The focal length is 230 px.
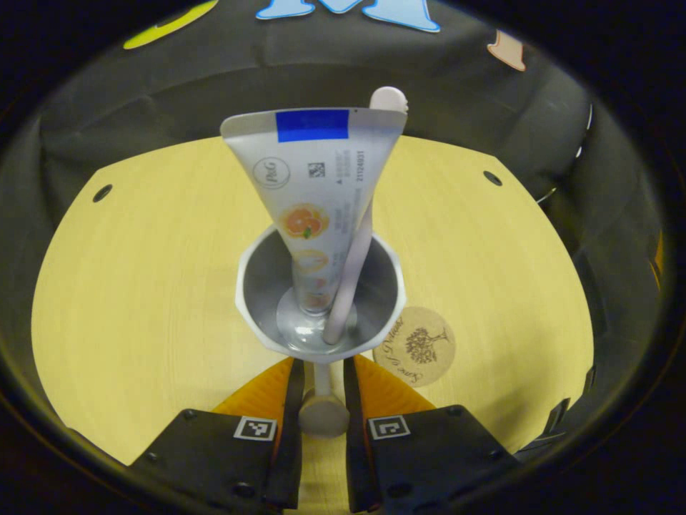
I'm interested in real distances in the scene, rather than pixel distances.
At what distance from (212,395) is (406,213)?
388 millimetres

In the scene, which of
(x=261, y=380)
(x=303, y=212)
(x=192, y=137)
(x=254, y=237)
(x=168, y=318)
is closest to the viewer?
(x=303, y=212)

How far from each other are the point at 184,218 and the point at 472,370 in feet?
1.58

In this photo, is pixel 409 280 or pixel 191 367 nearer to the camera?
pixel 191 367

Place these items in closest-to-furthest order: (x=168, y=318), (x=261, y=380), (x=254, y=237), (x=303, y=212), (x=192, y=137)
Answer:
(x=303, y=212)
(x=261, y=380)
(x=168, y=318)
(x=254, y=237)
(x=192, y=137)

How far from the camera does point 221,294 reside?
0.782 feet

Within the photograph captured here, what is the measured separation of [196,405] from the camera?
158 millimetres

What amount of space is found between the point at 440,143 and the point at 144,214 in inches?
28.53

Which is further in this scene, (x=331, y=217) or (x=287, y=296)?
(x=287, y=296)

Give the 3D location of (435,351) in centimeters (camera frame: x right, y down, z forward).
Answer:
(11.5, 12.8, 24.1)

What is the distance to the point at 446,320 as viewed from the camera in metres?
0.27

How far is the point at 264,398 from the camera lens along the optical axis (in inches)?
3.44

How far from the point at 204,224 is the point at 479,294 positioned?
420 mm

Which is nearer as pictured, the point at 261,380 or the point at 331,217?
the point at 331,217

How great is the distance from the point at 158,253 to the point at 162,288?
6.5 centimetres

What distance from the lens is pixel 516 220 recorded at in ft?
1.35

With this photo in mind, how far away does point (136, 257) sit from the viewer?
0.771ft

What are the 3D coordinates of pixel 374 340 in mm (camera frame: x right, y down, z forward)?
(15, 42, 95)

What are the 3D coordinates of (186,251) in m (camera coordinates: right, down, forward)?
(-0.210, -0.011, 0.257)

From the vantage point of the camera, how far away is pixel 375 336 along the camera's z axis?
3.80 inches

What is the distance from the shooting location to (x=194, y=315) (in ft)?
0.71

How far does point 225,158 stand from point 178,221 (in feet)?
0.62

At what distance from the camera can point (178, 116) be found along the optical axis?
0.33 metres
